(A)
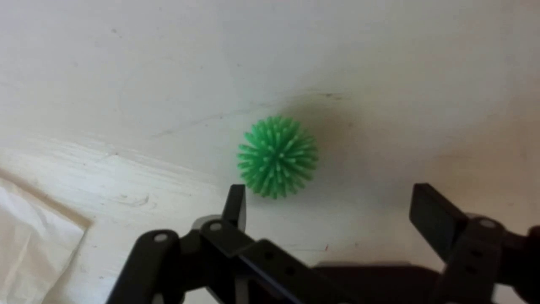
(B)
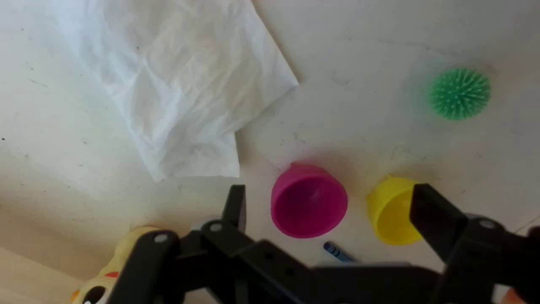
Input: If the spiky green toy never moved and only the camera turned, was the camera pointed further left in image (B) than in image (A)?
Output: Yes
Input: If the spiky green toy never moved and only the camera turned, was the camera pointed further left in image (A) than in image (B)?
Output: No
